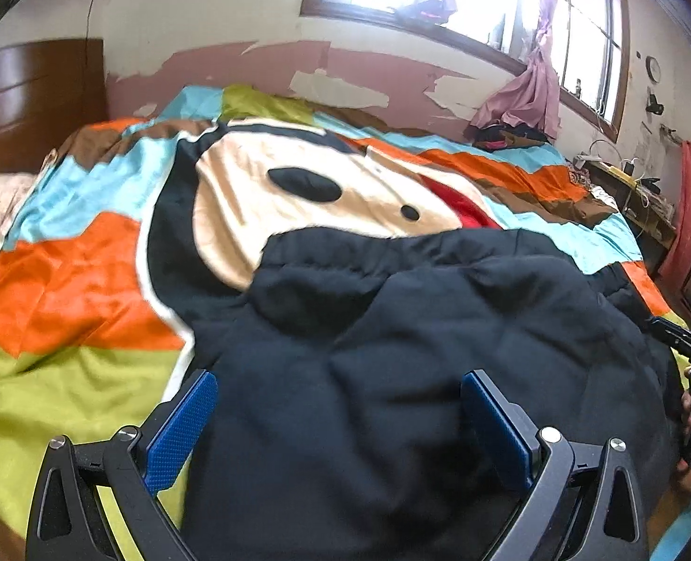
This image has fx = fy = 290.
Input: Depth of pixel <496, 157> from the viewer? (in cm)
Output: approx. 82.4 cm
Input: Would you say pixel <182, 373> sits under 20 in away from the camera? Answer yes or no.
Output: yes
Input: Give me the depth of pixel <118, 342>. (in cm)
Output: approx. 19.4 cm
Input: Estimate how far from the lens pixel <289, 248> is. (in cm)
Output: approx. 19.2 cm
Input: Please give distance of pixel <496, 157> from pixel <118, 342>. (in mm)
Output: approx. 1073 mm
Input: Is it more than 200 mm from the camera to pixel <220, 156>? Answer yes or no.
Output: yes
